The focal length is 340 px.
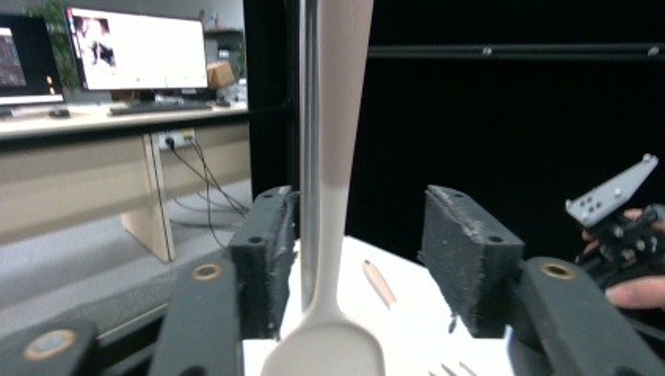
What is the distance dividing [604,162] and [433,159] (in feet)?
1.575

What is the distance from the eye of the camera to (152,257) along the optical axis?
68.28 inches

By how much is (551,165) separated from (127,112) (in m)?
1.636

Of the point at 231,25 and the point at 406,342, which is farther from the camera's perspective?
the point at 231,25

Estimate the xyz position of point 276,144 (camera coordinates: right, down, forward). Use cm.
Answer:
(-24.1, -18.9, 148.5)

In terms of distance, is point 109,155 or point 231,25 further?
point 231,25

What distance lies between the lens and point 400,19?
1166mm

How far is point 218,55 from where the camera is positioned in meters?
4.886

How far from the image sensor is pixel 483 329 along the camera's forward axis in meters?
0.076

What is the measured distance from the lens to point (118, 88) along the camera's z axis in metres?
1.585

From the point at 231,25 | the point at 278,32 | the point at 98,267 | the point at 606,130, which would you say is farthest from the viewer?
the point at 231,25

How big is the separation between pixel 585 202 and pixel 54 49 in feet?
6.209

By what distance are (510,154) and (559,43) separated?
32.6 centimetres

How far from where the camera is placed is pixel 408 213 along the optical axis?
132.4 cm

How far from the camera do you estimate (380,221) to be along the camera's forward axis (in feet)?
4.634

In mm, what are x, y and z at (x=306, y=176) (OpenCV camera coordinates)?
(-15, -7, 204)

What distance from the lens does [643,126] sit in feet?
2.792

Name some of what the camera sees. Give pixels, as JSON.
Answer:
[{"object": "beige solid spatula", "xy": [333, 195]}]
